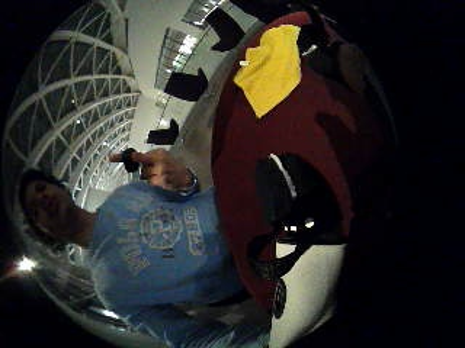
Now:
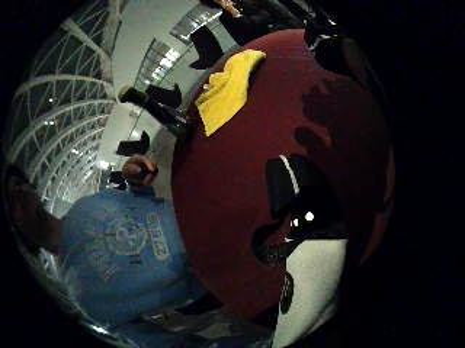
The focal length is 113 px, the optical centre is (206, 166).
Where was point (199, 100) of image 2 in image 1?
[239, 78]
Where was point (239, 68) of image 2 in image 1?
[281, 42]
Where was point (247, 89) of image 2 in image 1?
[299, 63]
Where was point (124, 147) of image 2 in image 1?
[154, 135]
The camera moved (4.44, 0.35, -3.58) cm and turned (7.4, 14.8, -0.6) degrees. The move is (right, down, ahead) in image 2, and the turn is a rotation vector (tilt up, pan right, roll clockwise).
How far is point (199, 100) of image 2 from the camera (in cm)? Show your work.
In image 1: (239, 78)
Lens distortion: too large to triangulate
Depth by eye ≈ 34.9 cm
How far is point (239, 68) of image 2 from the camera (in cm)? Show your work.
In image 1: (281, 42)
Lens distortion: too large to triangulate
Depth by eye ≈ 23.7 cm
